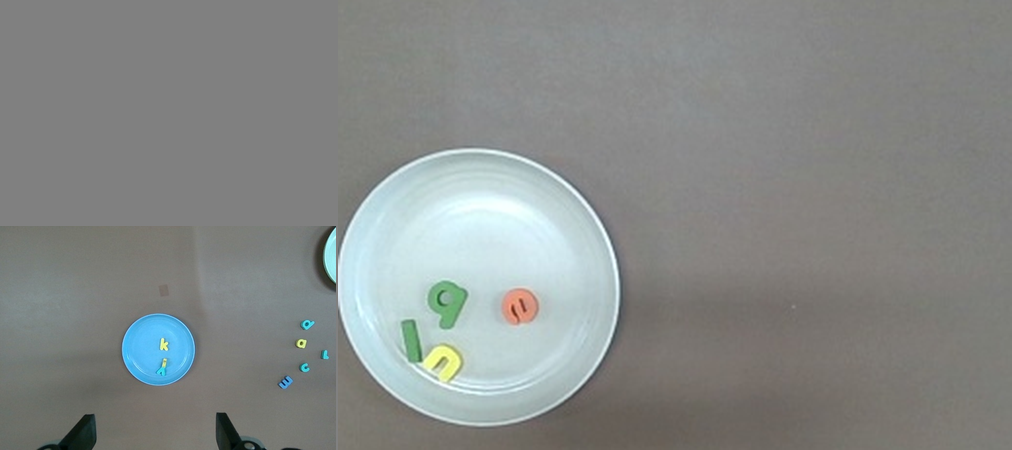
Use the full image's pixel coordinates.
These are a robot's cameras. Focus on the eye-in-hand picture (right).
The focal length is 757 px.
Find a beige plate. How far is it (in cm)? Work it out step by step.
Position in the image: (473, 207)
Edge pixels: (479, 149), (479, 425)
Size in the image = 425 - 149 = 276 px
Actual size ≈ 19.8 cm
Depth = focal length * actual size / size in the image = 757 * 19.8 / 276 = 54.3 cm
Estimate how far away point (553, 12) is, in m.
0.517
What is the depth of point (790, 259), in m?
0.548
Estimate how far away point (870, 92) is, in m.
0.526
